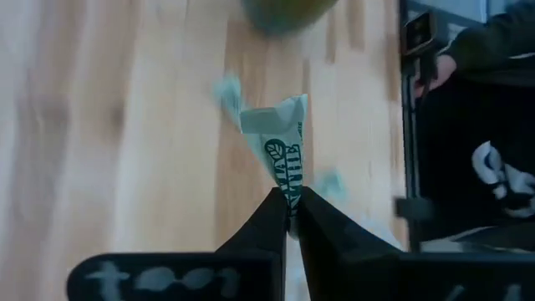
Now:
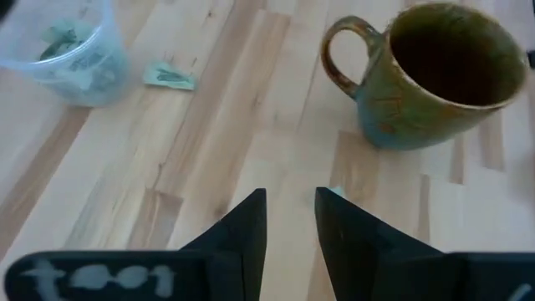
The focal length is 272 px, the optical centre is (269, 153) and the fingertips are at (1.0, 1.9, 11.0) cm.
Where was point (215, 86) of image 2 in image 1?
out of view
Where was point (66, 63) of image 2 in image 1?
out of view
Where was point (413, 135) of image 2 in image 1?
[293, 15]
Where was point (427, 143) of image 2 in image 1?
[306, 22]
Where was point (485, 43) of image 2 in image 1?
out of view
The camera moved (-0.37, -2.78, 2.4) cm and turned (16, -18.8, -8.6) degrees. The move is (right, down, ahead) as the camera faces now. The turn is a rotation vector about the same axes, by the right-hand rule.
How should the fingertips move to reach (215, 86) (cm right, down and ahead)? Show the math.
Same point in image 1: out of view, so can't triangulate
Depth ≈ 30.0 cm
Right of the camera = (x − centre x) × depth / focal length = (215 − 269) × 30.0 / 272 = -6.0 cm
Down from the camera = (y − centre y) × depth / focal length = (86 − 153) × 30.0 / 272 = -7.4 cm
Offset = (right, down, depth) − fingertips = (-6.0, -7.4, 30.0) − (1.0, 1.9, 11.0) = (-7.0, -9.3, 19.0) cm
Between the fingers? no
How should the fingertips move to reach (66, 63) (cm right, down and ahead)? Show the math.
Same point in image 1: out of view, so can't triangulate
Depth ≈ 21.3 cm
Right of the camera ≈ -16.2 cm
Down from the camera ≈ -7.1 cm
Offset = (right, down, depth) − fingertips = (-16.2, -7.1, 21.3) − (1.0, 1.9, 11.0) = (-17.2, -9.0, 10.3) cm
Between the fingers? no
